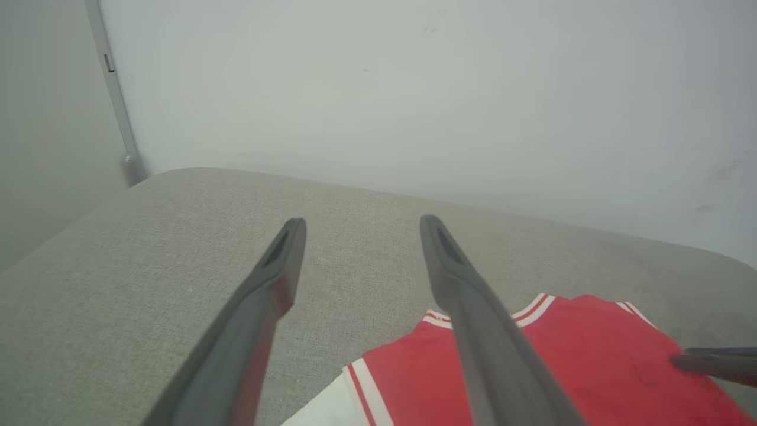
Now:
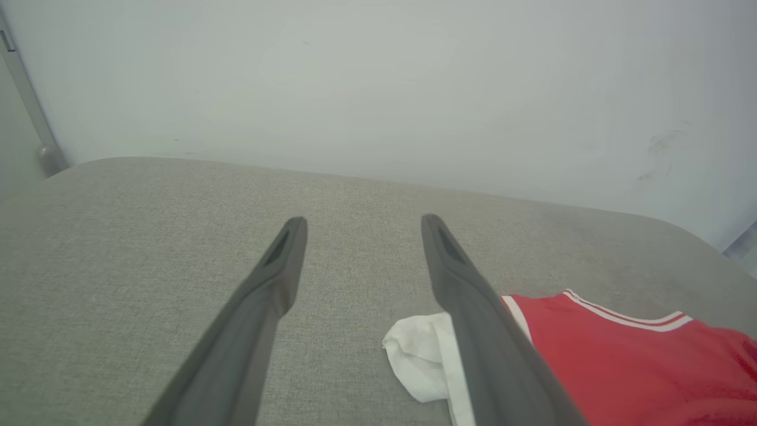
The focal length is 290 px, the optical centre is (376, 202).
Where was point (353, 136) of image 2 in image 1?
[403, 157]
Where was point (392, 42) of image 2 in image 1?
[447, 70]
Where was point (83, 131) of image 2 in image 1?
[163, 143]
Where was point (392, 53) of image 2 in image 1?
[446, 80]
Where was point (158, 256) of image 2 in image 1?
[241, 256]
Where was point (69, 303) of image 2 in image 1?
[169, 292]
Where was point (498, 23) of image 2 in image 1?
[551, 53]
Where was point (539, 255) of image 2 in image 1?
[594, 282]
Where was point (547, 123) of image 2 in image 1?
[599, 149]
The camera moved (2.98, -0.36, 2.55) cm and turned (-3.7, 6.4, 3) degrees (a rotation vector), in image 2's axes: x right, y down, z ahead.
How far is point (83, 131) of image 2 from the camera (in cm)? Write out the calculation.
Same point in image 1: (163, 143)
Lens distortion: too large to triangulate
Depth by eye ≈ 60.3 cm
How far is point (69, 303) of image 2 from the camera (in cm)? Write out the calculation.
Same point in image 1: (169, 292)
Lens distortion: too large to triangulate
Depth by eye ≈ 21.4 cm
